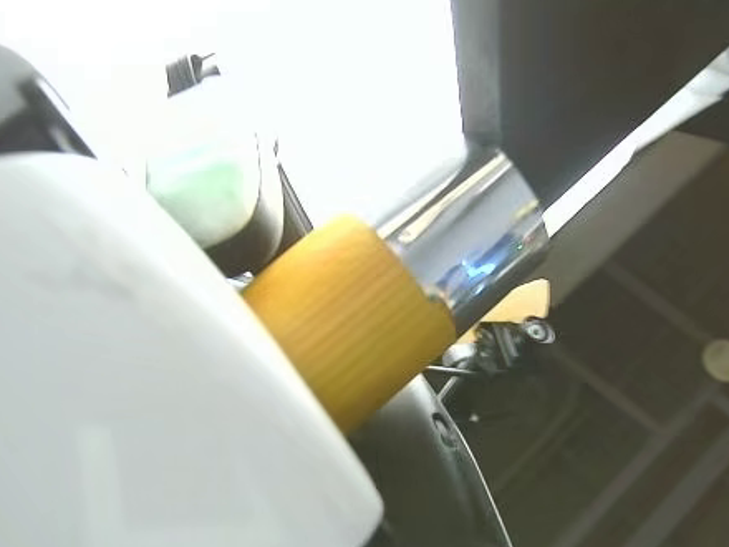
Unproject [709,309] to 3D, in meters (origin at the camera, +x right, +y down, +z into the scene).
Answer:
(1.494, 0.147, 2.266)

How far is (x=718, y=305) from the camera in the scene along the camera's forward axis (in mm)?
2264

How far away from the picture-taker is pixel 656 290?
233.5 cm

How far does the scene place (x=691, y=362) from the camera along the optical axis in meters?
2.198

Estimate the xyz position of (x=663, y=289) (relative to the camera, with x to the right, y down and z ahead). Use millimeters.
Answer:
(1310, 65, 2331)

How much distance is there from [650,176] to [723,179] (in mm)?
526

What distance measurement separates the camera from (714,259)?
2332 millimetres

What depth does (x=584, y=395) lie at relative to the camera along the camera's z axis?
2.250 meters

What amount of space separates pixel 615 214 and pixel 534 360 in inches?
80.67

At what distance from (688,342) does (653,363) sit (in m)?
0.179

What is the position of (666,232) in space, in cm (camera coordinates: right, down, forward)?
(134.9, -18.4, 240.1)

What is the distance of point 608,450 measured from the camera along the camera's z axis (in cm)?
214.8

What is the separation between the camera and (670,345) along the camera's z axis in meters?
2.239

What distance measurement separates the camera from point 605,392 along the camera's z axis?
2.235 metres

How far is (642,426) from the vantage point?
2.145 meters
